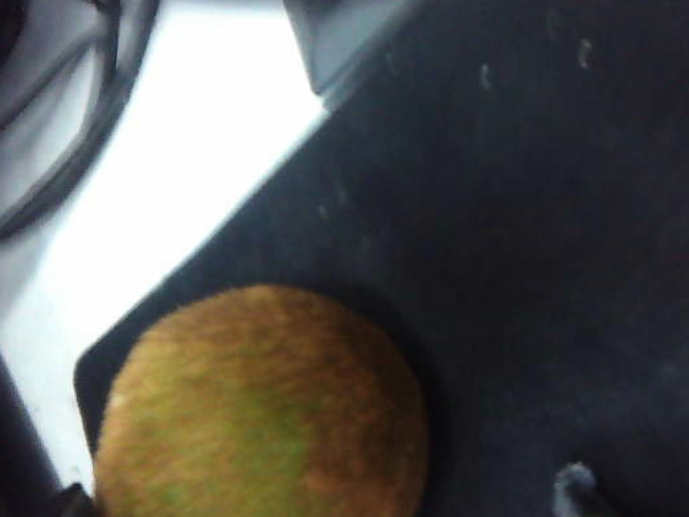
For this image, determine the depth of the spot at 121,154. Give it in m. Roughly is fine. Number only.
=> 0.20
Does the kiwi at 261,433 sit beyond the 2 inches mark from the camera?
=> Yes
